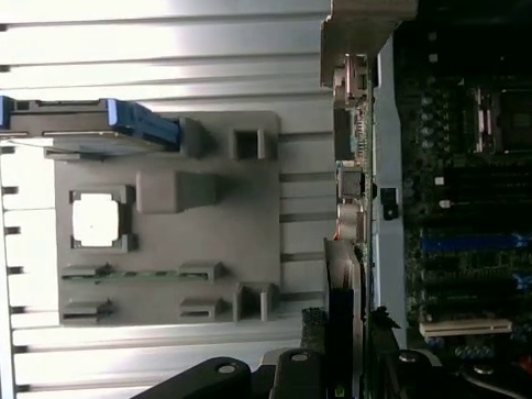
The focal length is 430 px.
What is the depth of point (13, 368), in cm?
43.1
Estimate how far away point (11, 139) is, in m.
0.28
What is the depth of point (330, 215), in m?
0.43
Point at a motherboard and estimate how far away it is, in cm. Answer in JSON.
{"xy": [531, 124], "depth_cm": 41.4}
